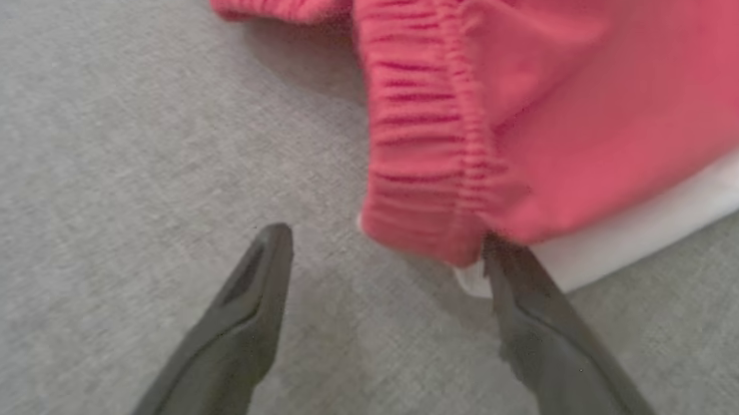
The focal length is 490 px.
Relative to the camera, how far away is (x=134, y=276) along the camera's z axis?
0.369ft

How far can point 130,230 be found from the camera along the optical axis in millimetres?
120

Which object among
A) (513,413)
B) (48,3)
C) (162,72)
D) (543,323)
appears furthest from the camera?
(48,3)

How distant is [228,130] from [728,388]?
14.5 centimetres

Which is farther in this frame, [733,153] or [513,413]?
[733,153]

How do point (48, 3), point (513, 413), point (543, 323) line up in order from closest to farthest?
point (543, 323) < point (513, 413) < point (48, 3)

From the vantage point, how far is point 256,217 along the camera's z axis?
0.407ft

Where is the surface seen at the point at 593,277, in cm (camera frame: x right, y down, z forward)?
(5.6, 1.8, 12.1)

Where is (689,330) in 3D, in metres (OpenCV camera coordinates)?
(0.079, 0.031, 0.118)

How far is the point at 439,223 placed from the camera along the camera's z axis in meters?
0.09

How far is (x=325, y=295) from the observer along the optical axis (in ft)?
0.37

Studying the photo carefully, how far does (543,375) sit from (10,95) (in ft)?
0.55

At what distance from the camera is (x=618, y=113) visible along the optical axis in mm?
122

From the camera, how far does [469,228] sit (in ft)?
0.30

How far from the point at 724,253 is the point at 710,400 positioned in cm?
4.5

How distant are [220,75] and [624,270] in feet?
0.44

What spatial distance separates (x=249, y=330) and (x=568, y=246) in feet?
0.27

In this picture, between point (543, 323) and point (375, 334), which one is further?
point (375, 334)

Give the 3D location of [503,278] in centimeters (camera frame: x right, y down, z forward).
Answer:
(2.5, 1.3, 9.0)

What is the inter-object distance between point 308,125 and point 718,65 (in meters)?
0.12

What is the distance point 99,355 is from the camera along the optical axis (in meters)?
0.10

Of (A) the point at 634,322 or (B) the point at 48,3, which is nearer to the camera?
(A) the point at 634,322

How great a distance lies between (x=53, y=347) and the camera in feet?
0.33
